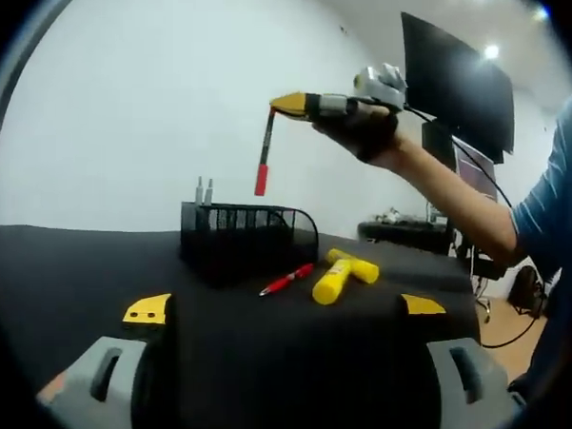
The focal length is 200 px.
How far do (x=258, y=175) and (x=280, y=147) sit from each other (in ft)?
1.827

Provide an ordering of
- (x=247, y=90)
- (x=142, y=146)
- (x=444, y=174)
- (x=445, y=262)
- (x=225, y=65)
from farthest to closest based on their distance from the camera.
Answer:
1. (x=247, y=90)
2. (x=225, y=65)
3. (x=142, y=146)
4. (x=445, y=262)
5. (x=444, y=174)

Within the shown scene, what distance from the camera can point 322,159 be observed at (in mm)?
964

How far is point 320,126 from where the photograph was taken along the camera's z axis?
0.886 ft

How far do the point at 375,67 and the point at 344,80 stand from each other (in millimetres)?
744

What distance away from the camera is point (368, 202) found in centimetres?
136.7

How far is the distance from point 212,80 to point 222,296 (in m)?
0.666

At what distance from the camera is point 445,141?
2.677 feet

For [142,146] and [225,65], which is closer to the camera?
[142,146]

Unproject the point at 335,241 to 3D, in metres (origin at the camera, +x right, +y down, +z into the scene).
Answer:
(0.154, 0.083, 0.613)

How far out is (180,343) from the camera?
11.5 cm

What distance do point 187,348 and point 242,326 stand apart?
5.6 centimetres

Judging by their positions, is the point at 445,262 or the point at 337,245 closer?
the point at 445,262

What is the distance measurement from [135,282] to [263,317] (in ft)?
0.543

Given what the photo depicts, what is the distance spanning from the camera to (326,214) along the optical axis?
1042 mm

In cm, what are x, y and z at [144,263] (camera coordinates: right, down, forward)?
(-22.4, 8.0, 25.5)

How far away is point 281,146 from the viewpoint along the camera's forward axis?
786 mm

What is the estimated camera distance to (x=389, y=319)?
171 mm

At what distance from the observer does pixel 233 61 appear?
575mm

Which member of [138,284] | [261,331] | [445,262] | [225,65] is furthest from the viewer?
[225,65]

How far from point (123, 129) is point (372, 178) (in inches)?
57.79

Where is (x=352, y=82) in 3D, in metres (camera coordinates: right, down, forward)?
(0.454, -0.902, 1.110)

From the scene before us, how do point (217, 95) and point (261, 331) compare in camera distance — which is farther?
point (217, 95)
